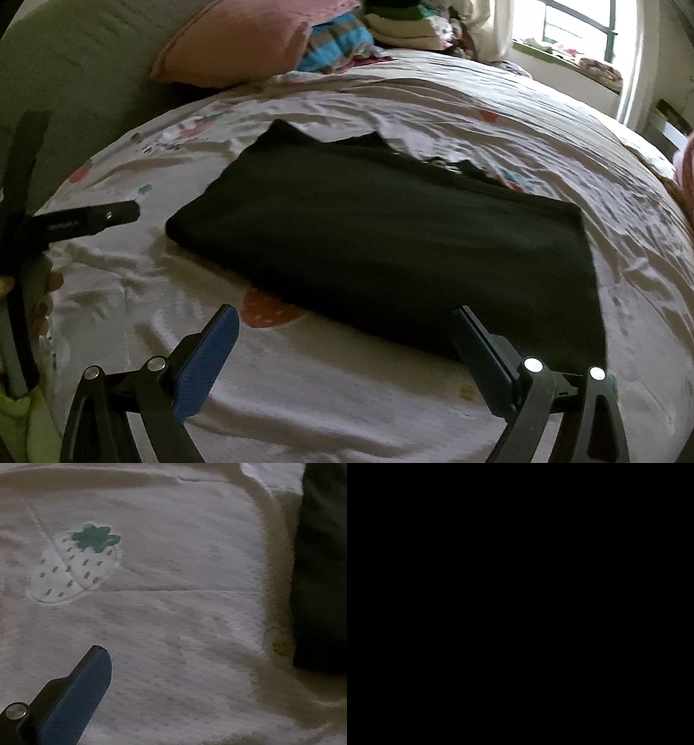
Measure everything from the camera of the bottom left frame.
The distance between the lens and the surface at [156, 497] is 9.3 in.
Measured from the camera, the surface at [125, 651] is 6.5 in away.
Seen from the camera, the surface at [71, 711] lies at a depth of 3.4 in.
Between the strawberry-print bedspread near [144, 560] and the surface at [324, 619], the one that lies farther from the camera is the strawberry-print bedspread near [144, 560].
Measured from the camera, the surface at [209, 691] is 6.1 in away.
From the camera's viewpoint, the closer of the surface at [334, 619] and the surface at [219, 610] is the surface at [334, 619].
